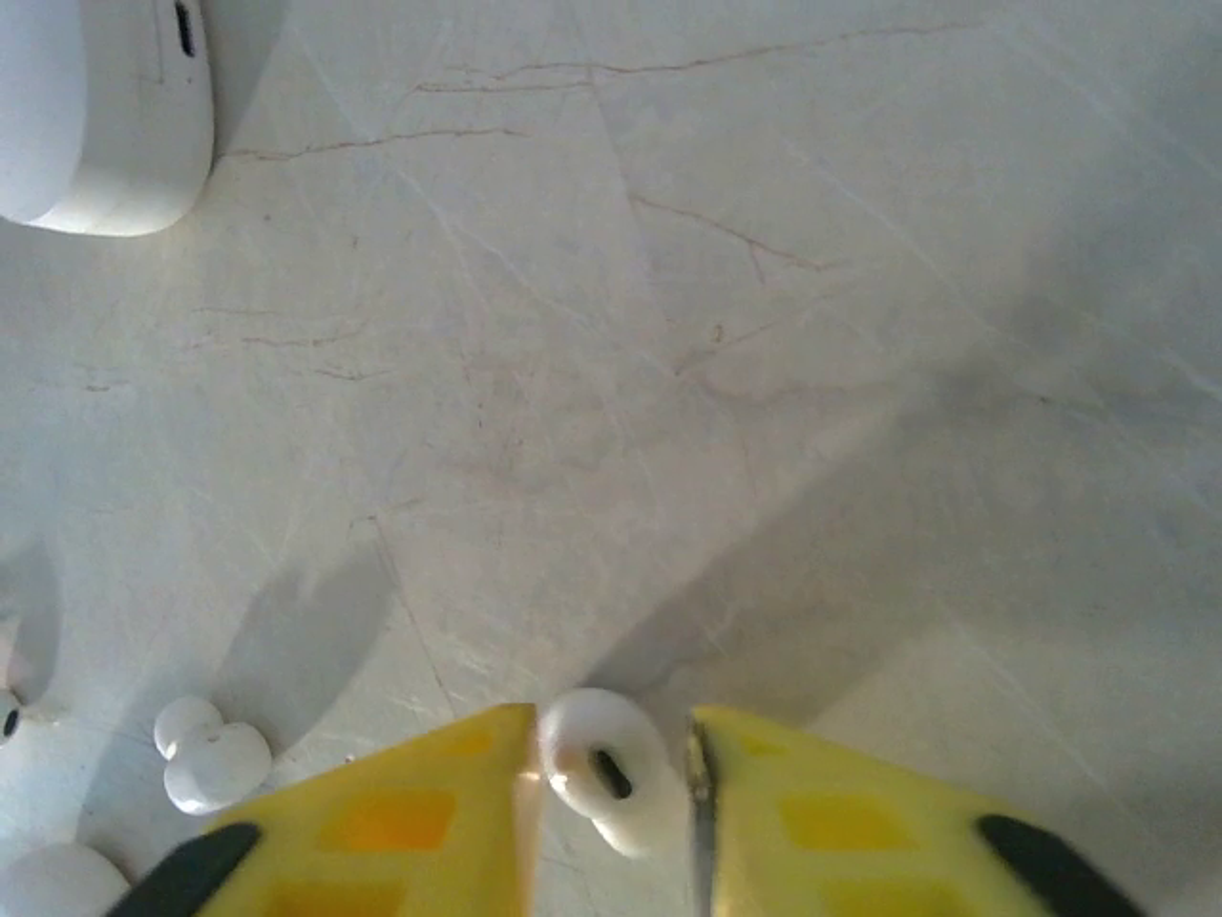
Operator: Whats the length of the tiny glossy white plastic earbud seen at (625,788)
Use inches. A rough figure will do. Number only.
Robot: 1
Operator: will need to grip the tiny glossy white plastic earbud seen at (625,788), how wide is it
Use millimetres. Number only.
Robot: 16
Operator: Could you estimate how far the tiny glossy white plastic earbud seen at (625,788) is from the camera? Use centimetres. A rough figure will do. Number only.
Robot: 10
